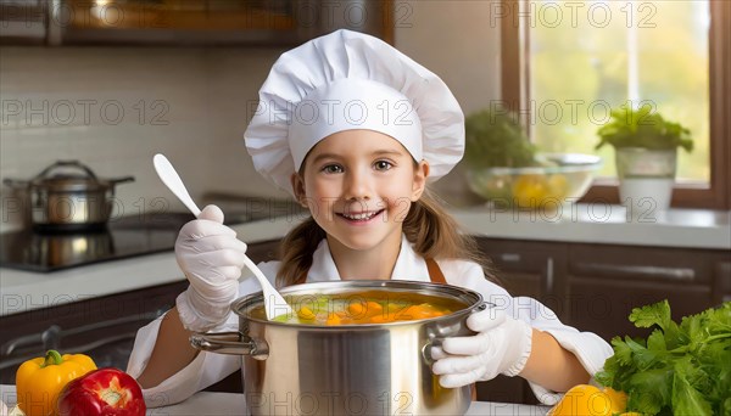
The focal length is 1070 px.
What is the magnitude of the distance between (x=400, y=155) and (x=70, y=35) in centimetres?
141

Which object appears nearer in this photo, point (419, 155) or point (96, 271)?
point (419, 155)

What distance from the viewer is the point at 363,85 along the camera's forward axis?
156 cm

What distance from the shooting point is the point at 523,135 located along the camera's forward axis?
10.6 feet

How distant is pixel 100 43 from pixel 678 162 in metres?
1.75

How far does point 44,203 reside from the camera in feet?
9.29

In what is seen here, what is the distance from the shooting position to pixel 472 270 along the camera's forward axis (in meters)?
1.71

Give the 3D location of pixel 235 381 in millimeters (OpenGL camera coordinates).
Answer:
(-223, -298, -1829)

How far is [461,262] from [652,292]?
1.27 meters

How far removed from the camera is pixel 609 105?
333 centimetres

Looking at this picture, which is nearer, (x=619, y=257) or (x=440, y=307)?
(x=440, y=307)

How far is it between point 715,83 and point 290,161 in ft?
6.27

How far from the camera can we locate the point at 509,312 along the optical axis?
5.14 ft

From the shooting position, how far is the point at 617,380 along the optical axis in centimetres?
102

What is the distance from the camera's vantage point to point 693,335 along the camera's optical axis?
98 centimetres

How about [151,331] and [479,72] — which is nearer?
[151,331]

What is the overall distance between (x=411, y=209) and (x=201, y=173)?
1.83 metres

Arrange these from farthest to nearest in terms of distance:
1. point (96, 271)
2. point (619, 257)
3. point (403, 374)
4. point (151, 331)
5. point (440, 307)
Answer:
point (619, 257) → point (96, 271) → point (151, 331) → point (440, 307) → point (403, 374)

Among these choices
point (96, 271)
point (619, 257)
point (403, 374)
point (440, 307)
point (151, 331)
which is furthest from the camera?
point (619, 257)

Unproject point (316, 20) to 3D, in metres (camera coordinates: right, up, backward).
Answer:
(-0.15, 0.56, -3.15)

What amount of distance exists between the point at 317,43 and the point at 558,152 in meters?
1.96

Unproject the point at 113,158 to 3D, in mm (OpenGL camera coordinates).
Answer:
(-751, 147, -3180)

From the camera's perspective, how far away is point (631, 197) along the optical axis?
308cm
